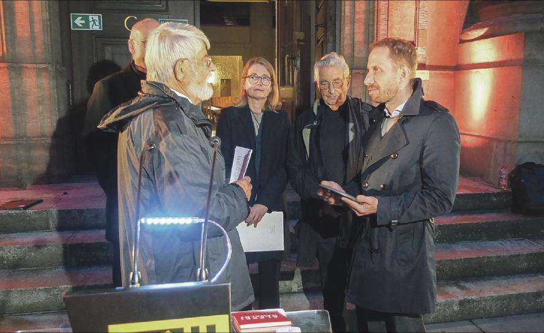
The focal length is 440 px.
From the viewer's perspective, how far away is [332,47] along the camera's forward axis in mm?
6070

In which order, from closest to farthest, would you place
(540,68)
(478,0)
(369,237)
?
(369,237), (540,68), (478,0)

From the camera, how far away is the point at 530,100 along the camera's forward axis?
5355 millimetres

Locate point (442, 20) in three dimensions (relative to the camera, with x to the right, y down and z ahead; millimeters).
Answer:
(2504, -2145, 6516)

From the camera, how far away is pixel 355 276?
247cm

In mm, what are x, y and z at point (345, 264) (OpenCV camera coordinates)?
(514, 690, 3117)

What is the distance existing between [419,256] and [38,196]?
14.6 feet

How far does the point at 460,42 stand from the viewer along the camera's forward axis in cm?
657

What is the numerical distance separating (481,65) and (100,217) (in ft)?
17.2

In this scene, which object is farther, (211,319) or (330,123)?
(330,123)

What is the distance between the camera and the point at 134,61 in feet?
10.2

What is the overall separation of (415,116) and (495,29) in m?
4.46

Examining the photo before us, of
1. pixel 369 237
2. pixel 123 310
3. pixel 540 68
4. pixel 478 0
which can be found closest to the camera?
pixel 123 310

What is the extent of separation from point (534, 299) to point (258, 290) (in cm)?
253

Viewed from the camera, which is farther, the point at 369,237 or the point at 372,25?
the point at 372,25

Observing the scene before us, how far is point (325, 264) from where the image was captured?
3148 millimetres

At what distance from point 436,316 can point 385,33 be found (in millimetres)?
3773

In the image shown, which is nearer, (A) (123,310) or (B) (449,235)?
(A) (123,310)

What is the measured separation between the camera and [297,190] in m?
3.14

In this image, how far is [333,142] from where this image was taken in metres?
3.12

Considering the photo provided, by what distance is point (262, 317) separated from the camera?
171 centimetres

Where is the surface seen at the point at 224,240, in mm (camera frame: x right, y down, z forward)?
(-225, 350, 2104)

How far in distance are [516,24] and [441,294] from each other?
366cm
